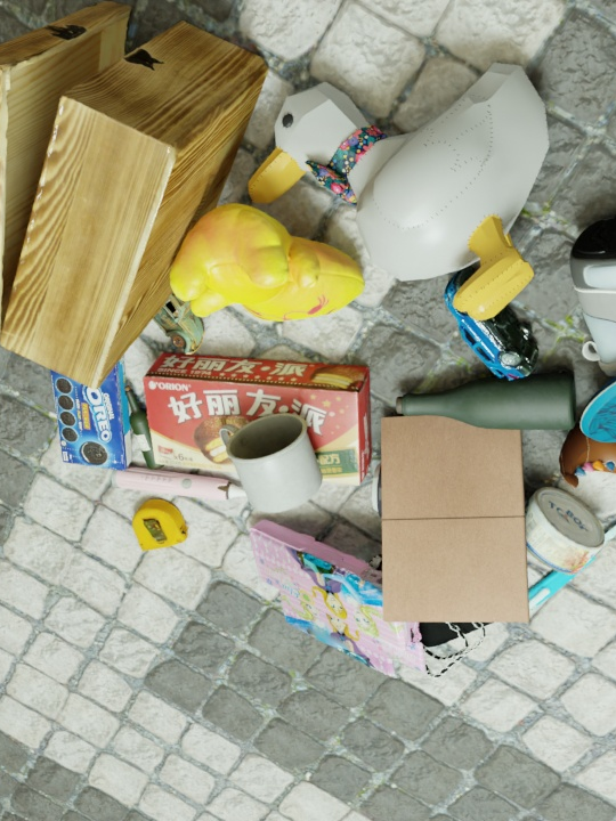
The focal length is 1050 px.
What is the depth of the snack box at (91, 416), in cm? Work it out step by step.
Endpoints: (118, 363), (118, 470)
Real size ≈ 12.2 cm
Apparent size = 470 − 363 = 107 px
Distance from the camera = focal length × real size / apparent size = 1050 × 12.2 / 107 = 119.7 cm
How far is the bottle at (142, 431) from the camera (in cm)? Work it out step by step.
Endpoints: (131, 386), (148, 468)
Real size ≈ 9.5 cm
Apparent size = √((148 − 131)² + (468 − 386)²) = 84 px
Distance from the camera = focal length × real size / apparent size = 1050 × 9.5 / 84 = 118.8 cm
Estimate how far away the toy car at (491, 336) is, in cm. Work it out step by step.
Endpoints: (449, 278), (533, 372)
Real size ≈ 12.0 cm
Apparent size = √((533 − 449)² + (372 − 278)²) = 126 px
Distance from the camera = focal length × real size / apparent size = 1050 × 12.0 / 126 = 100.0 cm
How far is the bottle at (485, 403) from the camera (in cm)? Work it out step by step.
Endpoints: (396, 411), (574, 391)
Real size ≈ 17.7 cm
Apparent size = √((574 − 396)² + (411 − 391)²) = 179 px
Distance from the camera = focal length × real size / apparent size = 1050 × 17.7 / 179 = 103.8 cm
